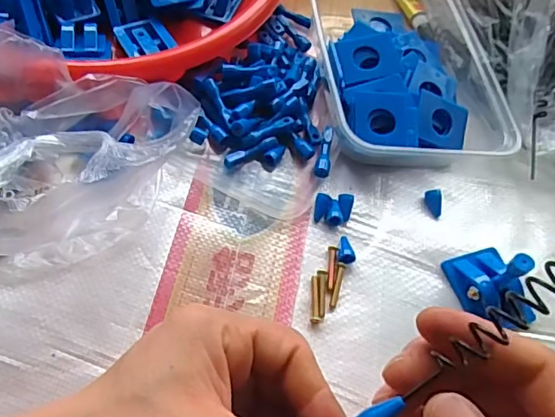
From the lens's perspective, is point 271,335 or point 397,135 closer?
point 271,335

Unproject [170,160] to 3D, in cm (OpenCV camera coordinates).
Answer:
(-6.8, -3.0, 32.4)

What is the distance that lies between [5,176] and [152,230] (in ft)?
0.301

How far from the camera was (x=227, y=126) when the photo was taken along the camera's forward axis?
0.331 m

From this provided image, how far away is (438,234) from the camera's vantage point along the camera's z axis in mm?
337

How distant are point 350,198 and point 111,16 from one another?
0.689 feet

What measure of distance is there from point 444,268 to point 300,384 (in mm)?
144

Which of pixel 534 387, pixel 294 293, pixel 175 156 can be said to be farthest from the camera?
pixel 175 156

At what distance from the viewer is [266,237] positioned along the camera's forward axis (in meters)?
0.313

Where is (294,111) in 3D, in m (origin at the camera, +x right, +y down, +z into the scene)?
(0.010, -0.063, 0.345)

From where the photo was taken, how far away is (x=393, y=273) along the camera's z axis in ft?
1.043

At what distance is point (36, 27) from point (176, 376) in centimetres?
25.1

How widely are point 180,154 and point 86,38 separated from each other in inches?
3.97

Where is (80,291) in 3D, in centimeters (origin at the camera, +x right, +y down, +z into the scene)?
(-10.6, 4.5, 26.8)

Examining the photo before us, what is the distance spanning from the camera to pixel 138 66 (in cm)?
32.0

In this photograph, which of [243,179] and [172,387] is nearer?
[172,387]

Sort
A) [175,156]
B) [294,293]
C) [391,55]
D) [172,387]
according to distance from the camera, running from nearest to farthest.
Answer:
1. [172,387]
2. [294,293]
3. [175,156]
4. [391,55]

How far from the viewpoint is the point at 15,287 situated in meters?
0.262

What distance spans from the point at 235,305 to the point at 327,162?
109 millimetres

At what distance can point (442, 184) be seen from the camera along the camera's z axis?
0.362 meters

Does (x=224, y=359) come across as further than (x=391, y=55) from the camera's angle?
No

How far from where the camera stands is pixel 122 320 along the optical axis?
10.54 inches

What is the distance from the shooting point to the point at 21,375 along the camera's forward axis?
0.240m
